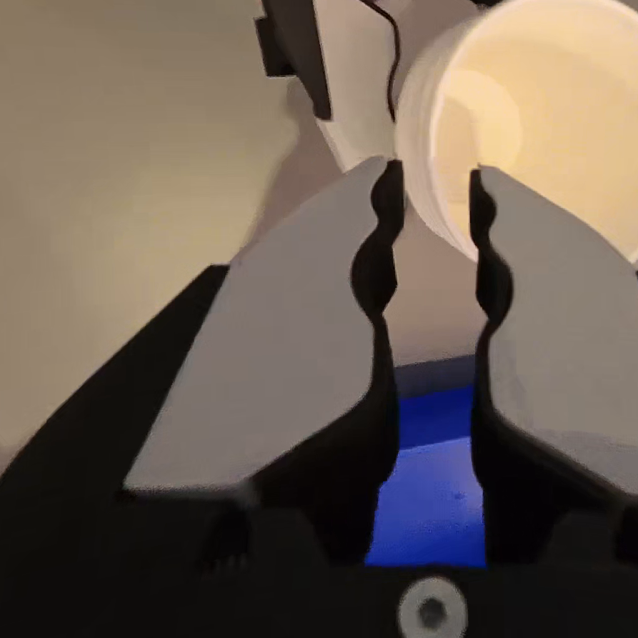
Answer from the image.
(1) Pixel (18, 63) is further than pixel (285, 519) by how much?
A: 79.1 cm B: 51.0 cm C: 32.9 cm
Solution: C
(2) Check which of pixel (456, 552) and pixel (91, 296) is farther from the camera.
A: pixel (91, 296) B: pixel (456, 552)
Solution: B
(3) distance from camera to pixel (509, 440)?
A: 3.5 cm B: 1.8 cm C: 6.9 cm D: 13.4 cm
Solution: C
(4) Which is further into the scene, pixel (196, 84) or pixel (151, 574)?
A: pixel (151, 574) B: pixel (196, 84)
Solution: B
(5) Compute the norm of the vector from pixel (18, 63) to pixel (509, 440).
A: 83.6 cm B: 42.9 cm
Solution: B
